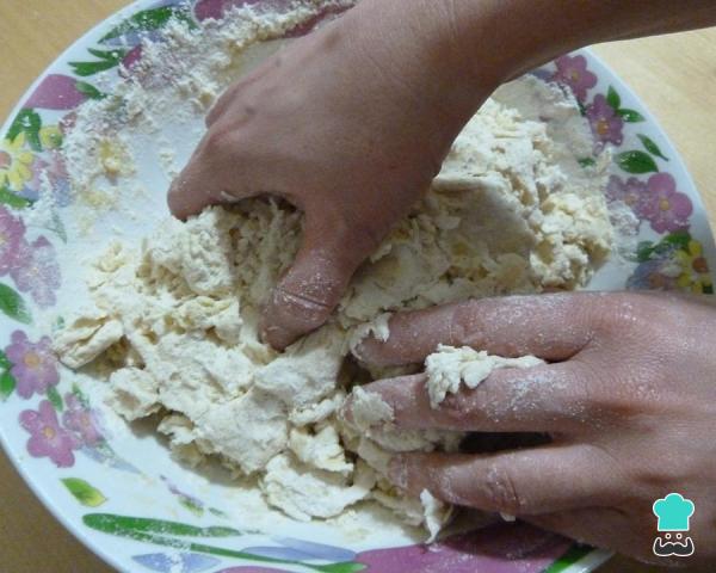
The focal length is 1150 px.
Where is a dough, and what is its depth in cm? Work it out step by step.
Pixel: (303, 388)
Endpoints: (127, 417), (604, 178)
Size in the image = √((604 - 127)² + (417 - 178)²) = 534 px
True size ≈ 19.5 cm
Distance from the camera = focal length × true size / size in the image = 1150 × 19.5 / 534 = 42.0 cm
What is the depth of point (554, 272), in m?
0.448
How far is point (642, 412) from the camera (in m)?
0.361
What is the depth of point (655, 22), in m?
0.366
